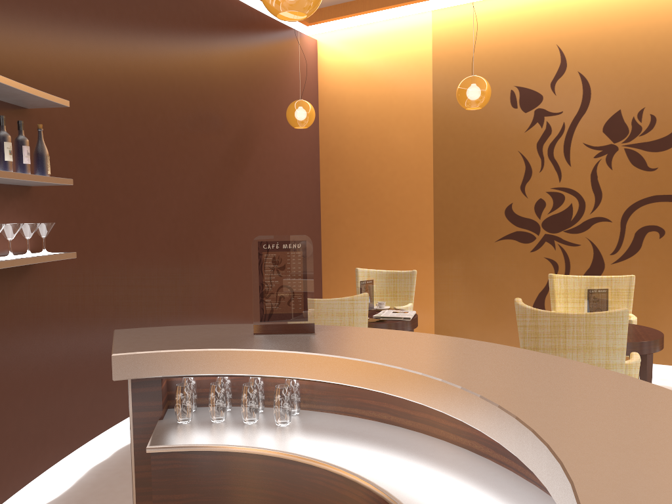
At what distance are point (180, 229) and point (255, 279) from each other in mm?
2837

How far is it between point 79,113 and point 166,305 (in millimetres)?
1736

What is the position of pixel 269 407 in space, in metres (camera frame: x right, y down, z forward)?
(-0.27, 0.63, 2.36)

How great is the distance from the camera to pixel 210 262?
18.1 ft

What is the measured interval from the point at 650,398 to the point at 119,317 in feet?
12.1

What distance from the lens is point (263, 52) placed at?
6.32m

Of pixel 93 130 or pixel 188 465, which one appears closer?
pixel 188 465

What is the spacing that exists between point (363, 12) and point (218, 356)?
5.36 metres

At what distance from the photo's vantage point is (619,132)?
18.6ft

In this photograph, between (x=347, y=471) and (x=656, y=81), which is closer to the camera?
(x=347, y=471)

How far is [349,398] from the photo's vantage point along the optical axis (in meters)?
2.24

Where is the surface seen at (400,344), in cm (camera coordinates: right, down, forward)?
(25, 35, 221)

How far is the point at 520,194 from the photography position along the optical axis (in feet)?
20.3

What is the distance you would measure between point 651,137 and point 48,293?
17.5ft

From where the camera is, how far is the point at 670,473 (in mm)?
1083

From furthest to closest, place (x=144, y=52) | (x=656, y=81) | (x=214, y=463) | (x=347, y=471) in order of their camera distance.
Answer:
(x=656, y=81), (x=144, y=52), (x=214, y=463), (x=347, y=471)

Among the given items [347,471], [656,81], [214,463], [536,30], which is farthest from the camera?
[536,30]

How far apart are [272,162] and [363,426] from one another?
474 cm

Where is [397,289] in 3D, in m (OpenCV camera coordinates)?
(0.67, 0.41, 6.31)

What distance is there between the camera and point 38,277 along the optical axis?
343 centimetres

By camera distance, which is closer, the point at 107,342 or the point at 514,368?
the point at 514,368

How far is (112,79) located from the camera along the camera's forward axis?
13.8 feet

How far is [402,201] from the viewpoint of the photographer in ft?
22.5
